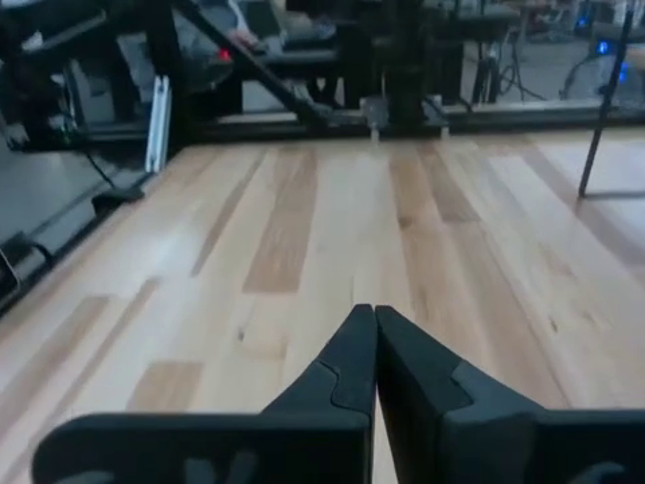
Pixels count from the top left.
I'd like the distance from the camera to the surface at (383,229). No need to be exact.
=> 42 centimeters
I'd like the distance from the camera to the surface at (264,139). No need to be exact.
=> 69 centimeters
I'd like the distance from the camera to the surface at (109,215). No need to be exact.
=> 49 centimeters
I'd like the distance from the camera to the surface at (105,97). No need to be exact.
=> 188 centimeters
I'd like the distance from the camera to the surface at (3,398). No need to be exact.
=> 26 centimeters
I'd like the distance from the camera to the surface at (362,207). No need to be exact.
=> 47 centimeters
